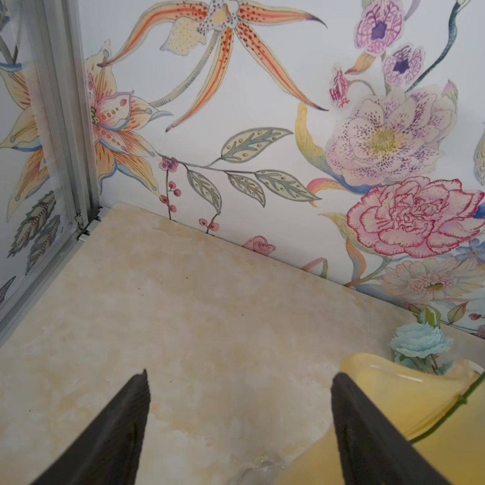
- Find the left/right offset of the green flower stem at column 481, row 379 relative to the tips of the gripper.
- 4.8 inches right, roughly.
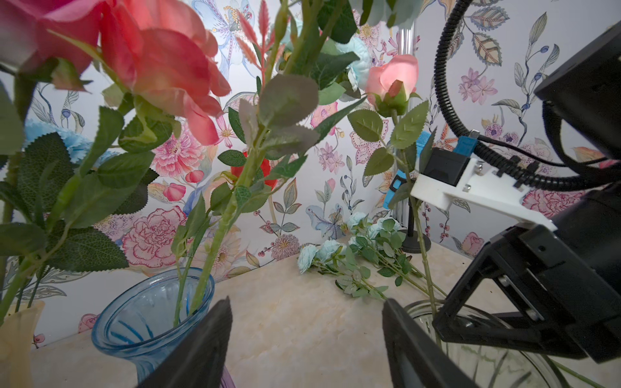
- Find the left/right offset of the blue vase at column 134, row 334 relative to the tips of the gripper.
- 6.7 inches left, roughly.
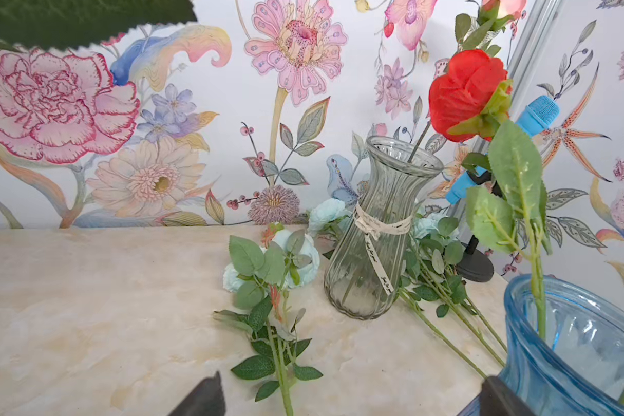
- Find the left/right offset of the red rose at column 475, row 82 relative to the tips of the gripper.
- 3.8 inches right, roughly.
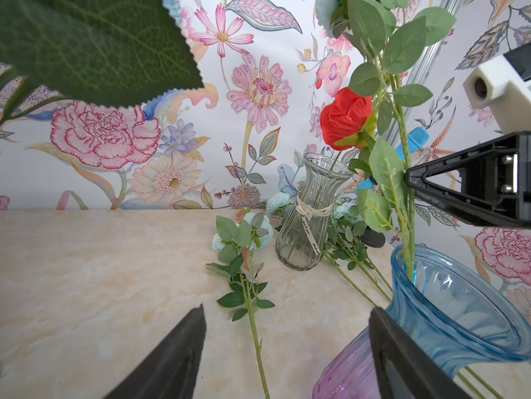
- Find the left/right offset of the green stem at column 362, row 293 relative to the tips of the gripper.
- 6.0 inches right, roughly.
